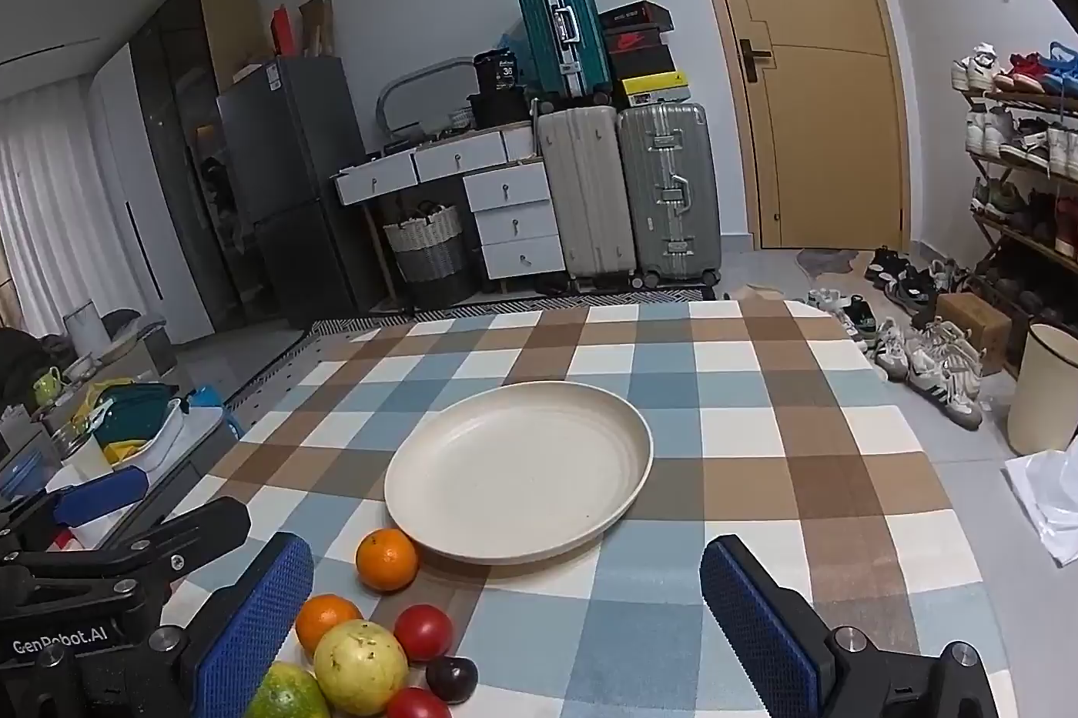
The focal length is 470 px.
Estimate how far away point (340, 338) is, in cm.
254.1
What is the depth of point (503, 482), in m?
0.358
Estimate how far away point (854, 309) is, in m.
1.245
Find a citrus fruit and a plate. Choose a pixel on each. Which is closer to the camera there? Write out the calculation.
Citrus fruit: at (289, 714), depth ≈ 18.2 cm
Plate: at (520, 474), depth ≈ 36.2 cm
Depths: 18.2 < 36.2
Closer: citrus fruit
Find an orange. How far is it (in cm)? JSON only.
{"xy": [388, 561], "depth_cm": 28.1}
